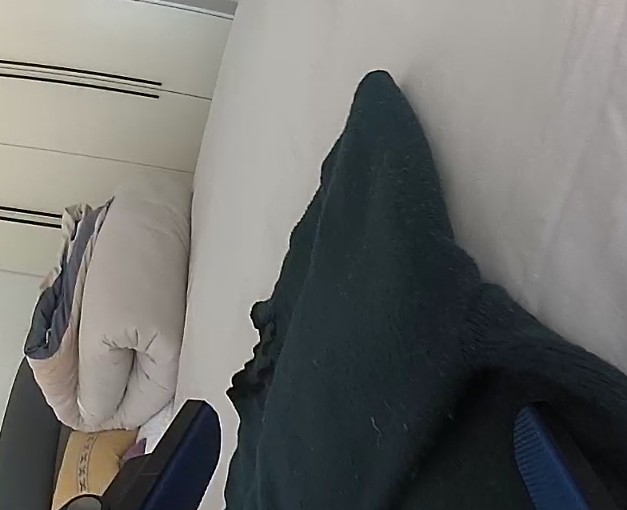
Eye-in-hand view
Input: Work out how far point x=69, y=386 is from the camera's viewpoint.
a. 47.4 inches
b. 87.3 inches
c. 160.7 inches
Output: a
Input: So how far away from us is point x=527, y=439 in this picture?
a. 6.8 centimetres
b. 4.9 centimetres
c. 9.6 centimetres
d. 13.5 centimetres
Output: c
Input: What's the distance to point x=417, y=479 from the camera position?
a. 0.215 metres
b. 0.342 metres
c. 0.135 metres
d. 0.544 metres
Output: c
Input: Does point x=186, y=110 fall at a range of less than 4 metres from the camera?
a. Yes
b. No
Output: a
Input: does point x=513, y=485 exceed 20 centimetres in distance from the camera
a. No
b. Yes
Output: a
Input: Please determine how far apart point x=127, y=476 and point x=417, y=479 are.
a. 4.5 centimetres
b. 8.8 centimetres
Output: b
